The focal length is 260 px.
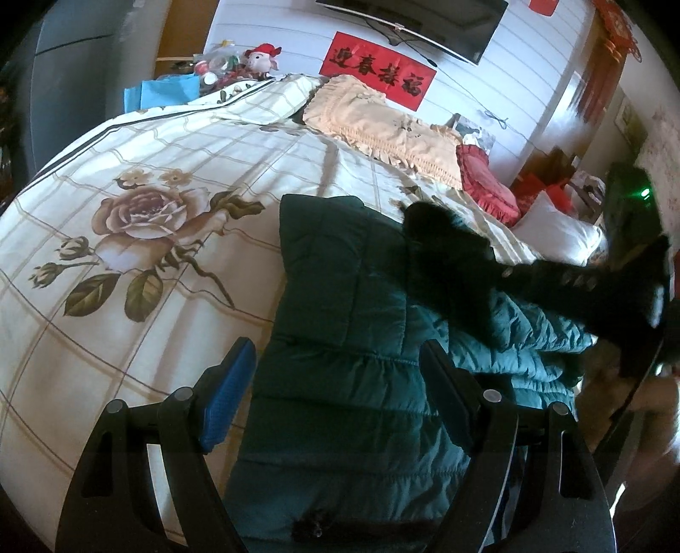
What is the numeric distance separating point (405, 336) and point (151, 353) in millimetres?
204

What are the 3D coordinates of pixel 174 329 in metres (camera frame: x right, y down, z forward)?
(-0.132, 0.042, 0.181)

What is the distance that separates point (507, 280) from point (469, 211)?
603 millimetres

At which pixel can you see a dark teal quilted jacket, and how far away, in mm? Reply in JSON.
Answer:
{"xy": [340, 340], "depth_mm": 189}

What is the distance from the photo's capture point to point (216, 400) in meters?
0.071

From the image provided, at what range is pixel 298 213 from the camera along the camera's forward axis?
253mm

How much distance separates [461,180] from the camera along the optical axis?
2.992 feet

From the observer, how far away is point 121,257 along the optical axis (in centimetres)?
20.3

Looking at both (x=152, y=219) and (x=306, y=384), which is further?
(x=152, y=219)

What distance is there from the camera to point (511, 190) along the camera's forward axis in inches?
44.99

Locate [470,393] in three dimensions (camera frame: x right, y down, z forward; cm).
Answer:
(4.3, 3.7, 7.1)

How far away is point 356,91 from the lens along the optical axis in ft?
2.796

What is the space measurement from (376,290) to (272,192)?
0.235 meters

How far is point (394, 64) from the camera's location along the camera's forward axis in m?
0.876

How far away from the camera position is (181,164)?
348mm

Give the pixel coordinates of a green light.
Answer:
(645,193)

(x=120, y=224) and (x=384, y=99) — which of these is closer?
(x=120, y=224)

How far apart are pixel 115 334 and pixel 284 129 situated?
682 millimetres

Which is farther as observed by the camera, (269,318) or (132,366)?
(269,318)
